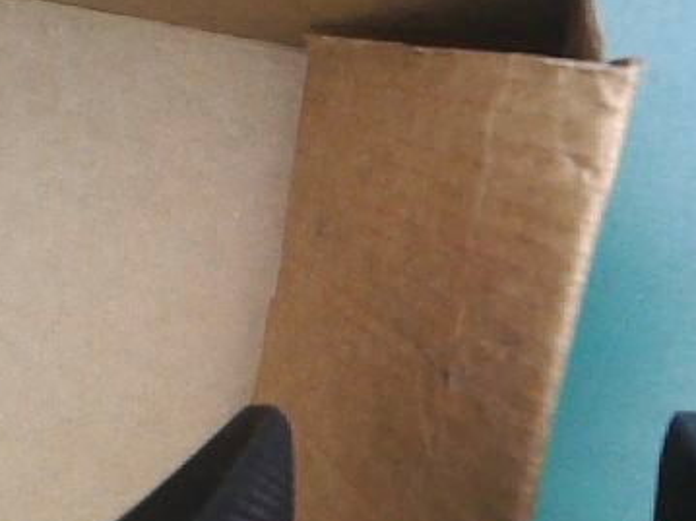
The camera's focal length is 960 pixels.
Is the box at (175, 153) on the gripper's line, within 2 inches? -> no
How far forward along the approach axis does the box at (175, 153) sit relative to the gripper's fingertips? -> 4.7 inches
